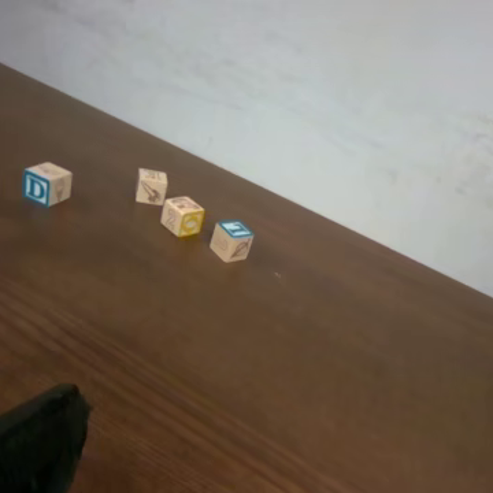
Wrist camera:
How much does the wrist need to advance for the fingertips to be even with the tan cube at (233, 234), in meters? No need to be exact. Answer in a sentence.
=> Measured along the approach axis, the fingertips are short of the tan cube at (233, 234) by 0.34 meters.
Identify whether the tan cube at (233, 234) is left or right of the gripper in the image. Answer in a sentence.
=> The tan cube at (233, 234) lies to the gripper's left.
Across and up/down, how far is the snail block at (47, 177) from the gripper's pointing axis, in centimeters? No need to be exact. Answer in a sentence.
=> In the gripper's frame, pointing the fingers straight at the snail block at (47, 177) calls for a shift of 24 centimeters left and 5 centimeters down.
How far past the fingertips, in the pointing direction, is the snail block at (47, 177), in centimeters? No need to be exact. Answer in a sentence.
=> Depth-wise, along the approach, the snail block at (47, 177) lies in front of the fingers by 34 centimeters.
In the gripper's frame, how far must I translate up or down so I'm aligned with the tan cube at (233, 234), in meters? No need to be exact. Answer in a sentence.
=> The up/down offset of the tan cube at (233, 234) from the tool axis, in gripper coordinates, is 0.11 meters down.
